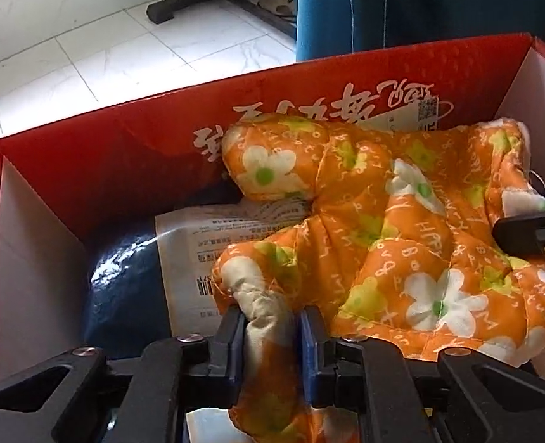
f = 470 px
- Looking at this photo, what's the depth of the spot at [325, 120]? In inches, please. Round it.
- Its depth is about 9 in.
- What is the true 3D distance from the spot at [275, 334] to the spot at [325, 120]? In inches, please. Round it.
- I'd say 5 in.
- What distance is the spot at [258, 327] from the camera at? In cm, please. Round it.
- That's 14 cm.
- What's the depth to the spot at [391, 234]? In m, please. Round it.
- Roughly 0.18 m from the viewpoint.
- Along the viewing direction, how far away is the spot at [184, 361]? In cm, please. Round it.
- Approximately 10 cm.
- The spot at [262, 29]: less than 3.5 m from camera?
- Yep.
